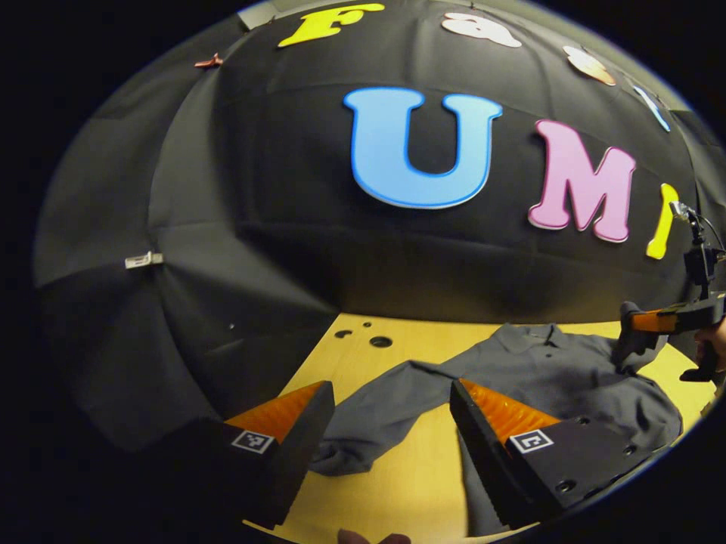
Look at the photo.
The vector from the surface at (501, 307) to the surface at (342, 434) has a length of 0.525 metres.
Seen from the camera, the surface at (560, 143) lies at a depth of 0.335 metres.
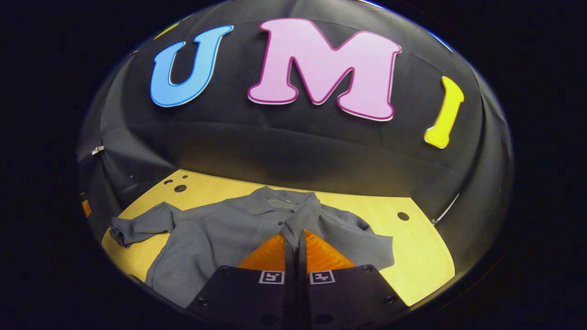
The vector from the surface at (255, 222) to the surface at (313, 69) has a length of 0.458 metres.
Seen from the camera, the surface at (313, 69) lies at a depth of 0.258 metres.
